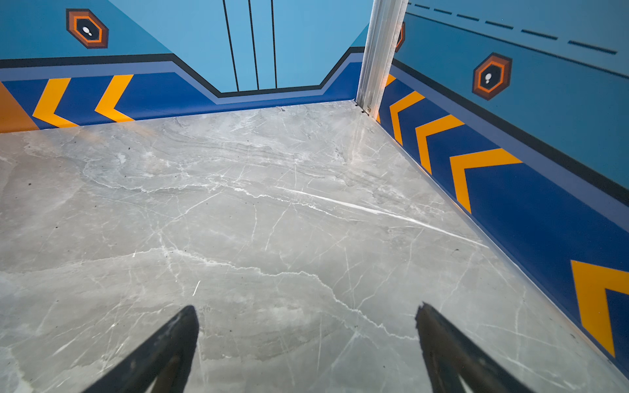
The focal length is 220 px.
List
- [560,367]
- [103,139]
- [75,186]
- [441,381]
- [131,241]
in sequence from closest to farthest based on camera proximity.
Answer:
[441,381], [560,367], [131,241], [75,186], [103,139]

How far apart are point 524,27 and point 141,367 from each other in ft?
1.150

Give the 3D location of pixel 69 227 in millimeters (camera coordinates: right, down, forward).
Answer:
(-232, 33, 214)

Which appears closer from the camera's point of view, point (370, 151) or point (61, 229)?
point (61, 229)

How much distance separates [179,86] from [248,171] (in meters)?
0.225

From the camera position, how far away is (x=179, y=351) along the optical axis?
3.21 inches

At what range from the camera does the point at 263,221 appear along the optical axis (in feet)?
0.749

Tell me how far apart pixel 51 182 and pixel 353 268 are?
0.349 meters

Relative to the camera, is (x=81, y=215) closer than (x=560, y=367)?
No

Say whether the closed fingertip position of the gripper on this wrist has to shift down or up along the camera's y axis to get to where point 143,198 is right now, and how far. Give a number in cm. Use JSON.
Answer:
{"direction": "up", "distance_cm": 4.3}

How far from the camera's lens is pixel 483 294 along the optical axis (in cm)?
18.5

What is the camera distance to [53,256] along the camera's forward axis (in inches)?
7.58

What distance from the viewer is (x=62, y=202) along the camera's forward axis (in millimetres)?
234

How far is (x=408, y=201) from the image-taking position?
0.257 m

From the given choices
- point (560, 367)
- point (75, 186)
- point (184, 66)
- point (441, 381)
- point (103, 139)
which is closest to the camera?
point (441, 381)

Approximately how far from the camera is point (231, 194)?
0.252m

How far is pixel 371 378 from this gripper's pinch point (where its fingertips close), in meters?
0.093

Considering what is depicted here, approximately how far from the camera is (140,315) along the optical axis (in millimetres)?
164

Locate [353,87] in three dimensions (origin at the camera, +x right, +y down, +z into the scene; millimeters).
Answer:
(93, -203, 465)

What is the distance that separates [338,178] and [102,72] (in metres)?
0.392

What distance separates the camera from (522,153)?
0.746 feet

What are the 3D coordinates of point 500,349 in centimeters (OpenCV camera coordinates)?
(13.8, 10.7, 15.8)

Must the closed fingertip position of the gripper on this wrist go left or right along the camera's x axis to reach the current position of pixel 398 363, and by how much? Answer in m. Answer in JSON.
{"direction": "right", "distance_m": 0.062}

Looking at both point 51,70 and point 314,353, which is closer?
point 314,353

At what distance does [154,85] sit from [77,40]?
0.097 metres

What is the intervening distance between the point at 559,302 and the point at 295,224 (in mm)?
267

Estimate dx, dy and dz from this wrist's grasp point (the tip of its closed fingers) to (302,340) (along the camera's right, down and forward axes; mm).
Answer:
(-4, 50, 64)
